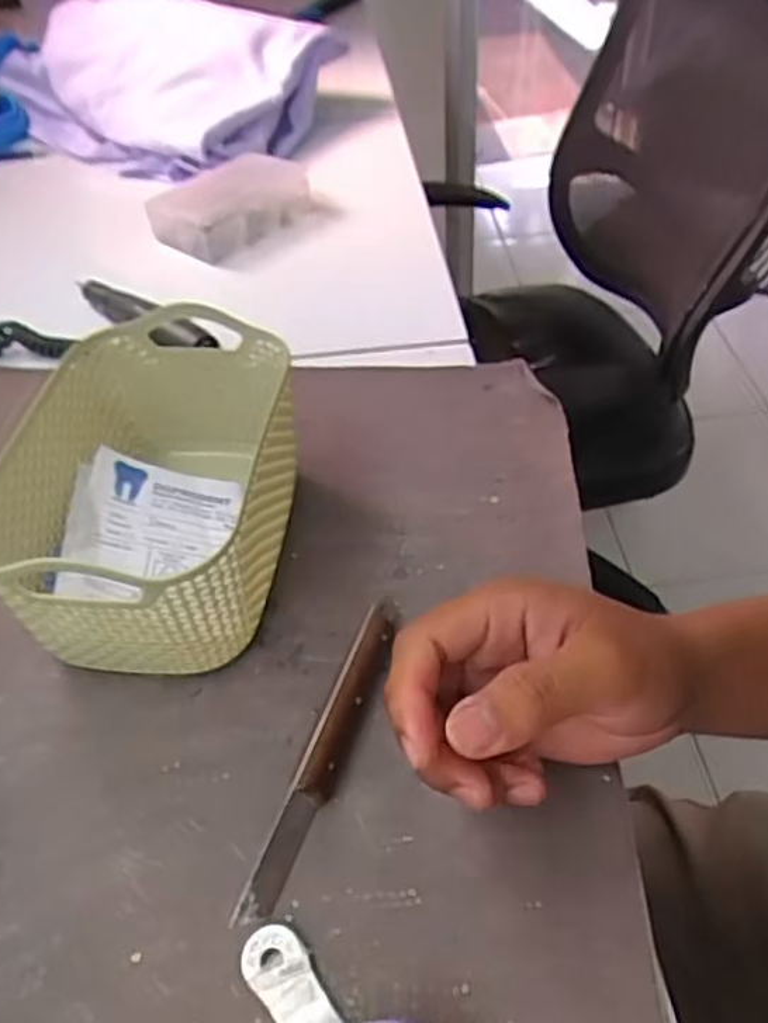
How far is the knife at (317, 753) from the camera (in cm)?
33.6
